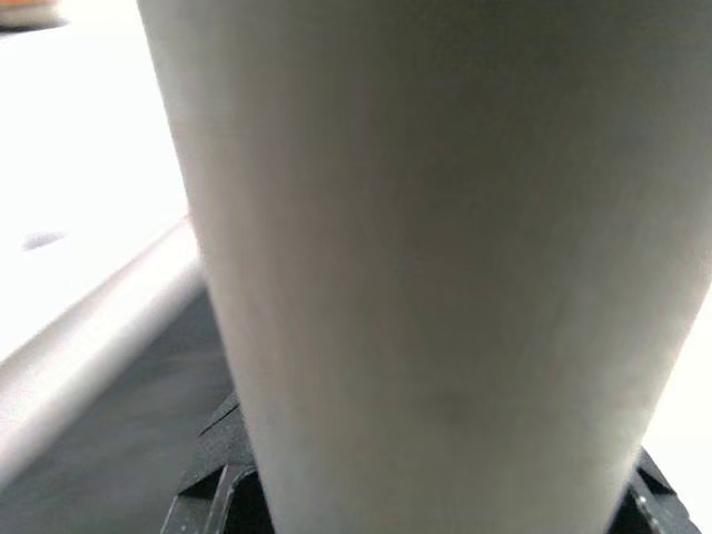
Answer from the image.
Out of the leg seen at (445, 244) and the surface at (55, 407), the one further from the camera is the surface at (55, 407).
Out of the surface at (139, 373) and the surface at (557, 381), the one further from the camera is the surface at (139, 373).
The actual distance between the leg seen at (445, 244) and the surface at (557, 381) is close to 0.8 inches.
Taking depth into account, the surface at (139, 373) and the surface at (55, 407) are 1.8 inches apart.
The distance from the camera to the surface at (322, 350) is 1.9 inches.
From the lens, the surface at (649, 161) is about 1.5 inches away.
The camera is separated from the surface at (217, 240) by 2.0 inches.
